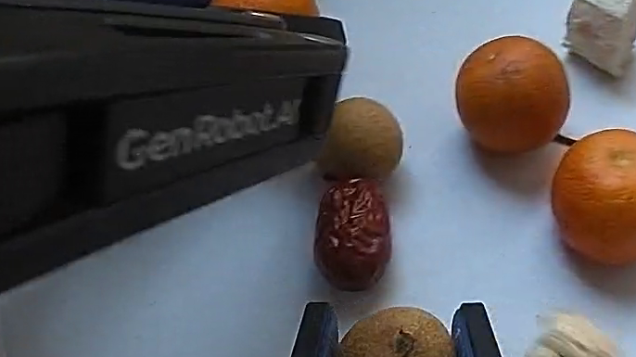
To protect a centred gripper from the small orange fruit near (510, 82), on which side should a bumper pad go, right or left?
Right.
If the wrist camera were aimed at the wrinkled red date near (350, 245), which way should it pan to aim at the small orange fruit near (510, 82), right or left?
Right.
